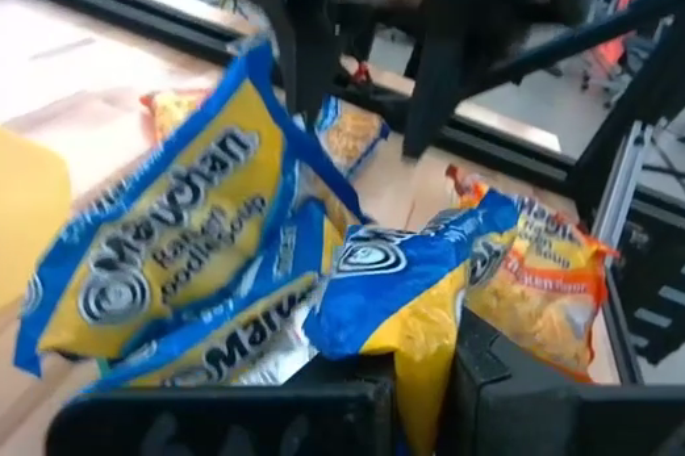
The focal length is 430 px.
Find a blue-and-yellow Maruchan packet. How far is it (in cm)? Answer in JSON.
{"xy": [143, 259], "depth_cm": 15.7}
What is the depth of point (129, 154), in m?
0.342
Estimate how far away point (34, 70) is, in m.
0.393
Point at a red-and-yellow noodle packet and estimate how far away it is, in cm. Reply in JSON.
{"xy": [541, 298], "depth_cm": 28.3}
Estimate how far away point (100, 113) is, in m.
0.371
